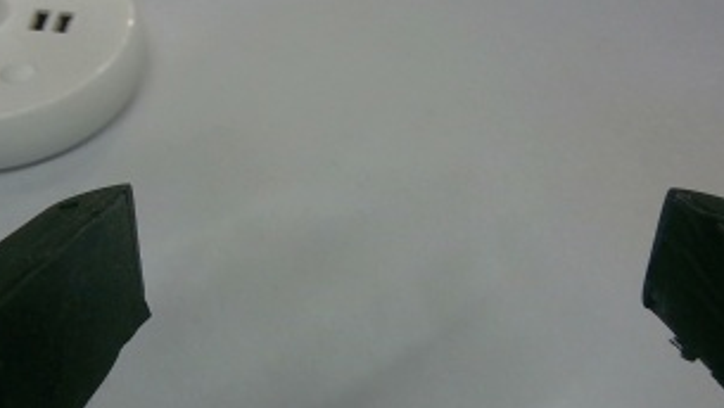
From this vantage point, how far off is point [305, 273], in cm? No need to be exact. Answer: 19 cm
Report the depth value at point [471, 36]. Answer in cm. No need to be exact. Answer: 30 cm
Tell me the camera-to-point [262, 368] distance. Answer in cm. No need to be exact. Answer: 17 cm
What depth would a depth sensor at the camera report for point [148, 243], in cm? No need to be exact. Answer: 18 cm
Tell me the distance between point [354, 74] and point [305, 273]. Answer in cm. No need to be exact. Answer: 11 cm
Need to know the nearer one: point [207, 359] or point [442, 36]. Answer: point [207, 359]
